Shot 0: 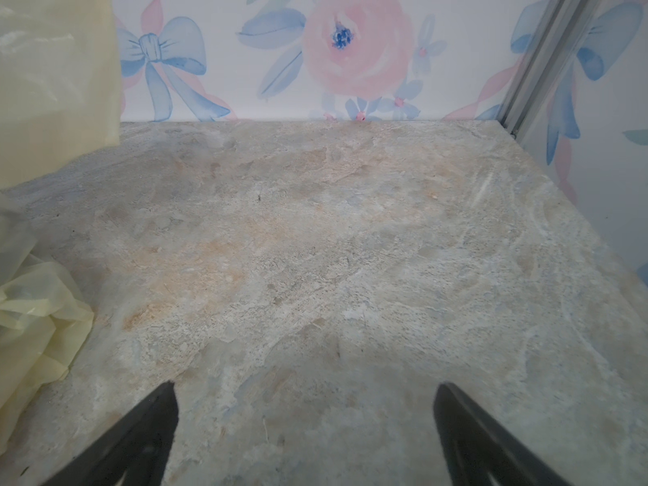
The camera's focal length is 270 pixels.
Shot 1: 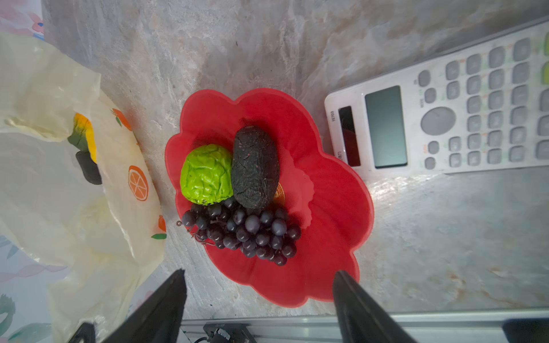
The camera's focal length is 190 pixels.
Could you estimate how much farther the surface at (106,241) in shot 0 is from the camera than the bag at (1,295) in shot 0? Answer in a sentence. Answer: That's about 3.6 inches.
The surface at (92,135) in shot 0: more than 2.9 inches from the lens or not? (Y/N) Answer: Y.
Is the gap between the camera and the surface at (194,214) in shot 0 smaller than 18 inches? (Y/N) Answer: Y.
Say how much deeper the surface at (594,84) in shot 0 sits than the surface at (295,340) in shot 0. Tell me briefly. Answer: Around 5.5 inches deeper.
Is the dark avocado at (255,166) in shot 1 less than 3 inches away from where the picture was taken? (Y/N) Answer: N.
